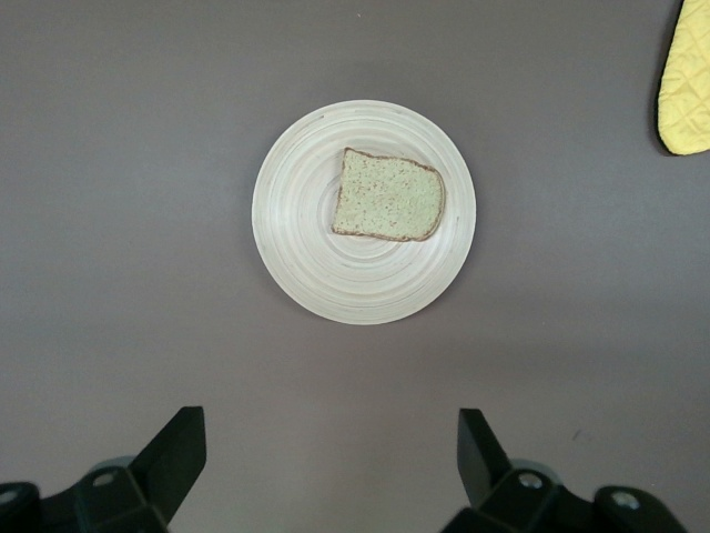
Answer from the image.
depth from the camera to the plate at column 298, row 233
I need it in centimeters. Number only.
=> 60.6
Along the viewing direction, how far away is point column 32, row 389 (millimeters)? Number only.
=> 658
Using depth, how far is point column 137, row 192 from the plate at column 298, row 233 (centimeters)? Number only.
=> 24.9
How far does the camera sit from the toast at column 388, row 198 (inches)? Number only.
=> 23.0
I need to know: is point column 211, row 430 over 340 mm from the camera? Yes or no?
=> yes
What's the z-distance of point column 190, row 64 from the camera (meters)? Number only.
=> 0.607
